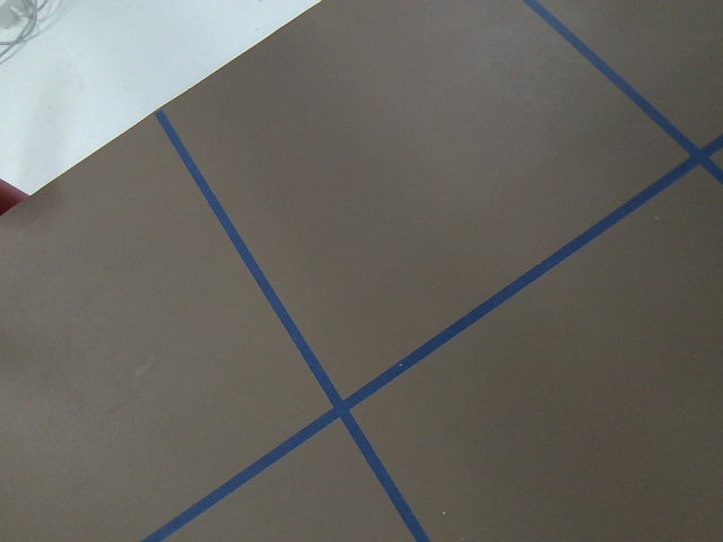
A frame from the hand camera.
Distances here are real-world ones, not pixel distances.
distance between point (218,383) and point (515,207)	0.33 meters
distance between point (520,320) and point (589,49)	0.29 meters
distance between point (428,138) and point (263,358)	0.27 meters
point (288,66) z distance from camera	0.58 meters
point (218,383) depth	0.49 meters
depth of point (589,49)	0.53 meters
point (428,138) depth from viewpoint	0.53 meters
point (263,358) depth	0.49 meters
